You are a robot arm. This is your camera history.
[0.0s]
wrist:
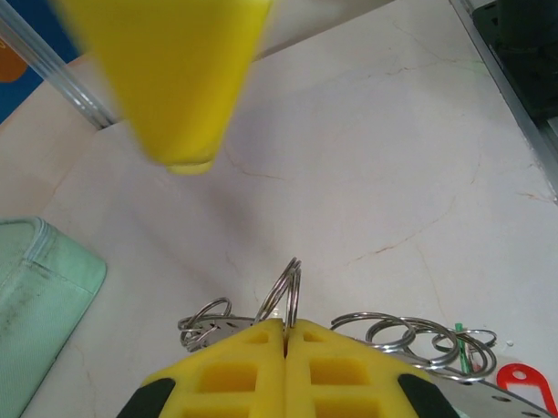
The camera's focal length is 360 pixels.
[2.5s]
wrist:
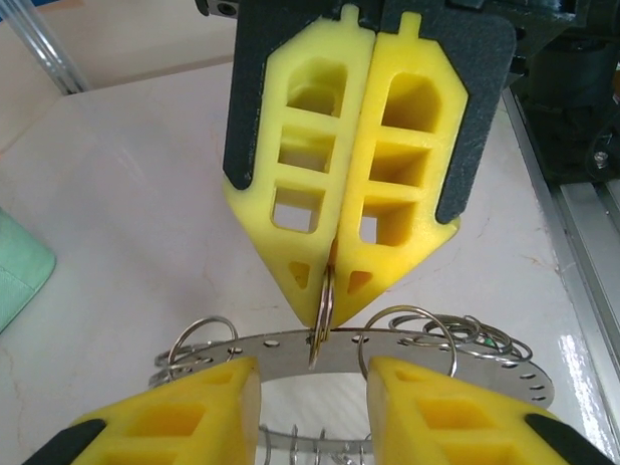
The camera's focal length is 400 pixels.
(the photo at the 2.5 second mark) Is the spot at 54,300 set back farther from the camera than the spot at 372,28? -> yep
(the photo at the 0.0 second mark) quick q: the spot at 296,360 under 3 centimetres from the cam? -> nope
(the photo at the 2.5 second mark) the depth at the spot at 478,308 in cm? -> Maybe 25.3 centimetres.
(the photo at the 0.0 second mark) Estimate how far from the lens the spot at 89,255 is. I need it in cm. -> Roughly 40.6 centimetres from the viewpoint.
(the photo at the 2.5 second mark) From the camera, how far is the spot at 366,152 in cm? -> Roughly 7.8 centimetres.
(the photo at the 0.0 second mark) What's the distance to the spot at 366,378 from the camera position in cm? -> 6.8 centimetres, roughly.
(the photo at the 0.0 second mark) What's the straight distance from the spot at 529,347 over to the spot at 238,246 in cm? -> They're about 23.6 centimetres apart.
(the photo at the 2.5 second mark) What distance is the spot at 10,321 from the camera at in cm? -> That's 34.6 centimetres.
